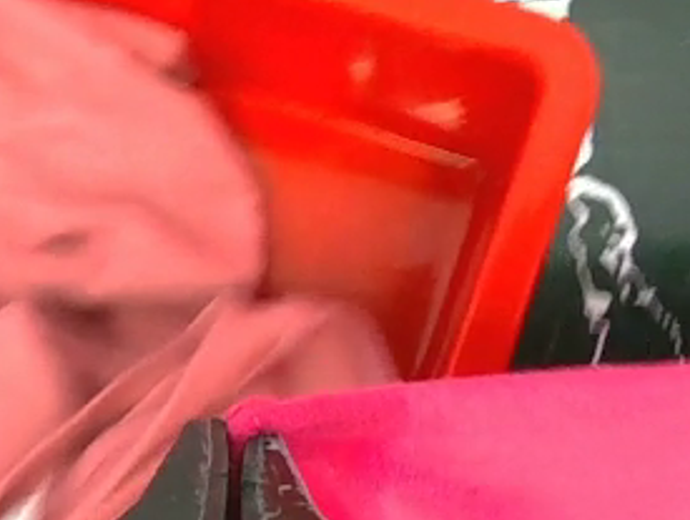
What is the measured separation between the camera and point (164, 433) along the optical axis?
252 millimetres

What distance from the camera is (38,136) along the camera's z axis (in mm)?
316

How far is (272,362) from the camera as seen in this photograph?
0.267m

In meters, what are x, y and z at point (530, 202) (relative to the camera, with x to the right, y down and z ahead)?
(0.044, -0.014, 0.244)

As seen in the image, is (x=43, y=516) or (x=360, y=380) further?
(x=360, y=380)

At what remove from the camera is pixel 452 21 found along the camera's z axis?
0.834 ft

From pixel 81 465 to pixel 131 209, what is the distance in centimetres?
9.0

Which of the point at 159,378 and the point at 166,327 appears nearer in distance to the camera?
the point at 159,378

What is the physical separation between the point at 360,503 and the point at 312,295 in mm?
175

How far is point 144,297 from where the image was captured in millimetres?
296

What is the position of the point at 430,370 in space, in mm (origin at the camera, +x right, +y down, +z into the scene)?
(26, 34, 304)

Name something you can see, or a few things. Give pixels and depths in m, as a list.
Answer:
- red plastic tray (447, 46): 0.259 m

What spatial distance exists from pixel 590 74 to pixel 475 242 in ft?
0.242

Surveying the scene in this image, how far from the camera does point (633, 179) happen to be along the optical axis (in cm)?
32.3

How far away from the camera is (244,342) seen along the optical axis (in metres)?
0.265

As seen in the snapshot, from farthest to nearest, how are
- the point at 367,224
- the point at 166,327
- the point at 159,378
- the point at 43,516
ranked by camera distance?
the point at 367,224
the point at 166,327
the point at 159,378
the point at 43,516

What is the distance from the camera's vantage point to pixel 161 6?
11.53 inches

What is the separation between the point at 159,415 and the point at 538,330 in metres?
0.127
